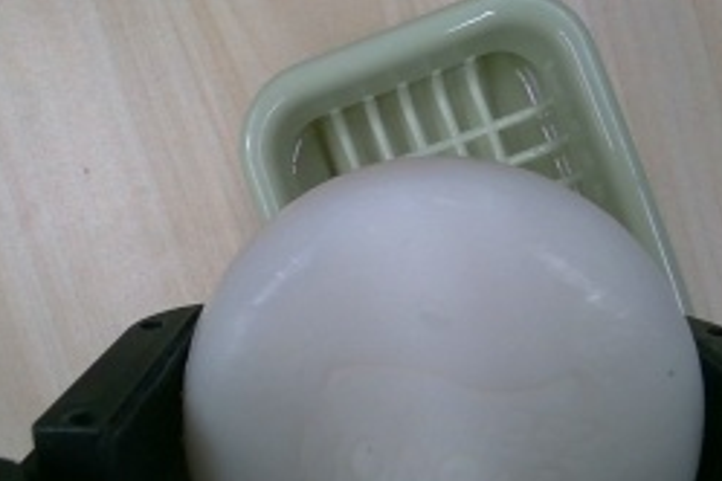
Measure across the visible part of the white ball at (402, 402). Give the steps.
Real size ~ 6.0 cm
Edge pixels: (187, 402), (700, 402)
Size in the image = 700 - 187 = 513 px
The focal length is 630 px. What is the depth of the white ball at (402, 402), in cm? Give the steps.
Distance from the camera = focal length * real size / size in the image = 630 * 6.0 / 513 = 7.4 cm
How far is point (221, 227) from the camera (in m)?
0.176
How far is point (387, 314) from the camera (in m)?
0.067
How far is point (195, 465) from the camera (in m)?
0.077
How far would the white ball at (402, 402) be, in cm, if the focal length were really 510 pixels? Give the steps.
Distance from the camera = focal length * real size / size in the image = 510 * 6.0 / 513 = 6.0 cm
